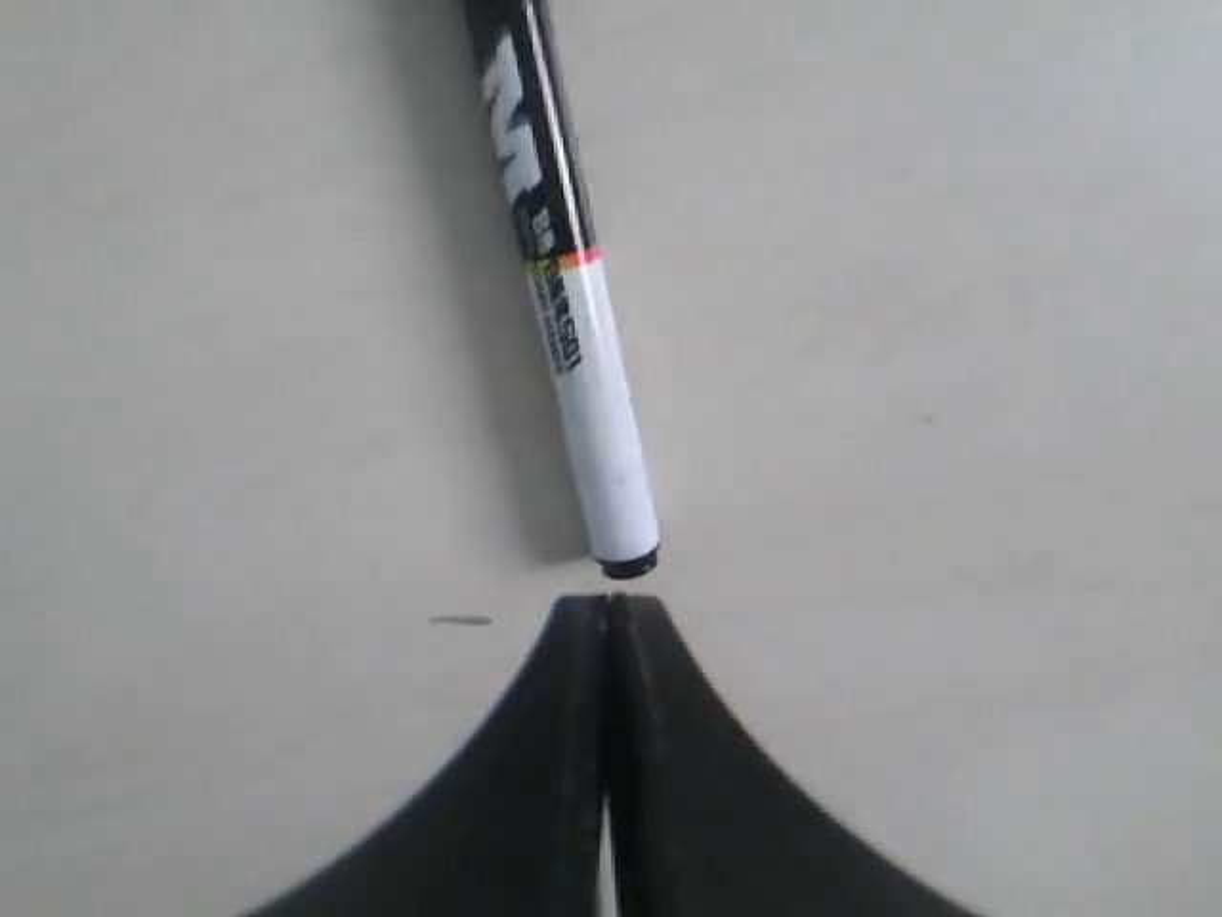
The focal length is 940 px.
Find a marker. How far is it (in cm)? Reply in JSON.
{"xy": [575, 325], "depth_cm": 17.8}
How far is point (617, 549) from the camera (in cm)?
19.4
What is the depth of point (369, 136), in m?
0.174
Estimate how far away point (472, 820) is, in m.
0.069
